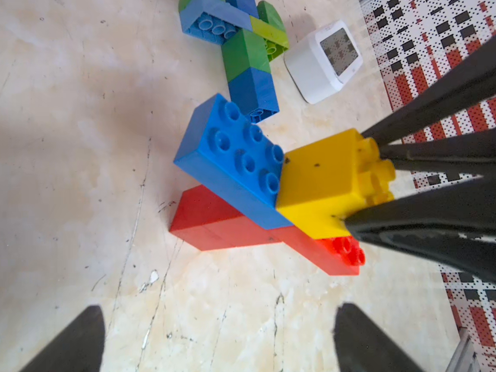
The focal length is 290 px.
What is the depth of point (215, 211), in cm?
17.6
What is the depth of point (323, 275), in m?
0.311
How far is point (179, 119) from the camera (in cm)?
23.9
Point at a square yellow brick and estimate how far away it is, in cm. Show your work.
Position in the image: (337, 177)
Edge pixels: (288, 218), (377, 145)
Apparent size = √((377 - 288)² + (218 - 145)²) = 115 px
Real size ≈ 4.8 cm
Distance = focal length × real size / apparent size = 290 × 4.8 / 115 = 12.1 cm
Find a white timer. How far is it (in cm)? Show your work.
Position in the image: (323, 60)
Edge pixels: (309, 33), (340, 89)
Apparent size = √((340 - 309)² + (89 - 33)²) = 64 px
Real size ≈ 7.4 cm
Distance = focal length × real size / apparent size = 290 × 7.4 / 64 = 33.5 cm
